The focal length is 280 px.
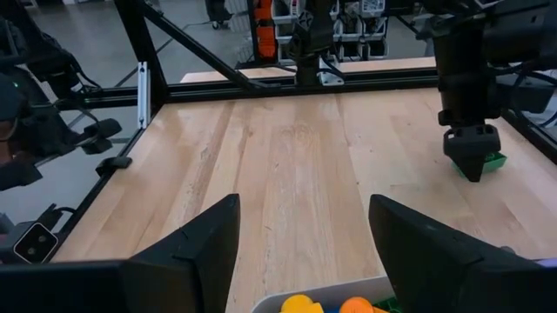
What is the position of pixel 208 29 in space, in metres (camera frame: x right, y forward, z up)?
(-0.940, 3.694, 1.696)

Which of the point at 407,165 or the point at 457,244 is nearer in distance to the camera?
the point at 457,244

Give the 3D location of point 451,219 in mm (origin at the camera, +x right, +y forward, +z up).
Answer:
(219, 357, -78)

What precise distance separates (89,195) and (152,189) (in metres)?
0.103

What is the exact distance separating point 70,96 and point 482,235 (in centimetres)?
87.1

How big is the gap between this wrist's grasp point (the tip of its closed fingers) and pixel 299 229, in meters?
0.268

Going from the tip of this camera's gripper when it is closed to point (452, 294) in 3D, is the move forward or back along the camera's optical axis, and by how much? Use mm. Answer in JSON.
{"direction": "back", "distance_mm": 46}

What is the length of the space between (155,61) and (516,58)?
25.10 inches

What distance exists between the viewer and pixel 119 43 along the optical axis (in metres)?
3.746

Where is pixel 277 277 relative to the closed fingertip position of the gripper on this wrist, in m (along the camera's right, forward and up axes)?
(-0.013, 0.209, -0.117)

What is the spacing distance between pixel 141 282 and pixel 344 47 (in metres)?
2.298

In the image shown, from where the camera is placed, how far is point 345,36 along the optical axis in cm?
204.9

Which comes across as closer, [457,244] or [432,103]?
[457,244]

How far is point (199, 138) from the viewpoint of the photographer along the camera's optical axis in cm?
55.2

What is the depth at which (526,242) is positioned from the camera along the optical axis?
324 mm

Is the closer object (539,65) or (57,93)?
(539,65)

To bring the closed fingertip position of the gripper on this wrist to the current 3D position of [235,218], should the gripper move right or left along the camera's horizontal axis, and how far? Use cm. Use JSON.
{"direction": "left", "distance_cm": 2.5}

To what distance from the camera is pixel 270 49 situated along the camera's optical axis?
2.558 metres

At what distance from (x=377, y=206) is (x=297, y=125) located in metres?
0.467

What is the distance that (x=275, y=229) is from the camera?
1.211ft

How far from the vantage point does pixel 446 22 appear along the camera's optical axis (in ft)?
1.077

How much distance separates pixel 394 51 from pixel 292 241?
2943mm

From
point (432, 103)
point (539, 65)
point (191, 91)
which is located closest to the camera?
point (539, 65)

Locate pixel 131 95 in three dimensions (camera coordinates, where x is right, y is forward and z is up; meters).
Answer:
(-0.371, 0.701, 0.159)

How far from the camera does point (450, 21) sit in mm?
324

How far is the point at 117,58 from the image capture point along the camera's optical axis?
3281 mm

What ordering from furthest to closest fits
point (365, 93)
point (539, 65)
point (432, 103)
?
point (365, 93) > point (432, 103) > point (539, 65)
